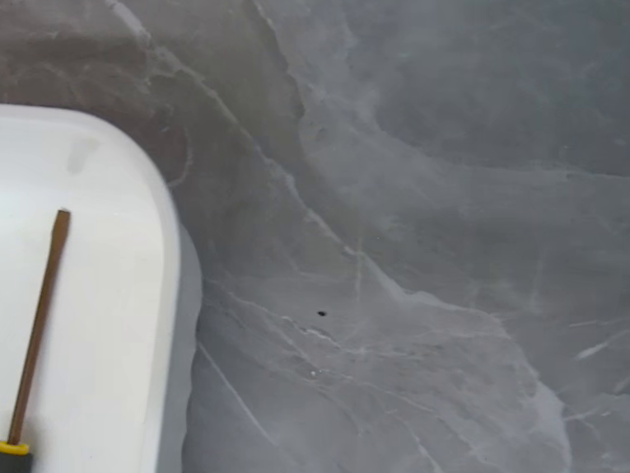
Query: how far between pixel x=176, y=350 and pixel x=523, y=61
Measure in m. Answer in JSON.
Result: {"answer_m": 0.176}
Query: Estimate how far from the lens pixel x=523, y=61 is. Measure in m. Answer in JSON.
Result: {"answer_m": 0.245}
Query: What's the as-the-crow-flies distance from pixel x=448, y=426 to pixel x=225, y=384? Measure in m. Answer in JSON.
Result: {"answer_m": 0.091}
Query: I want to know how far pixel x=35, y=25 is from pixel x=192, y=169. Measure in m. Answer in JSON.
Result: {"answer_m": 0.108}
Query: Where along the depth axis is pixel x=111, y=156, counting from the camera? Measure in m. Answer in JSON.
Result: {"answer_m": 0.185}
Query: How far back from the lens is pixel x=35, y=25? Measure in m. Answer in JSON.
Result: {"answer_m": 0.273}
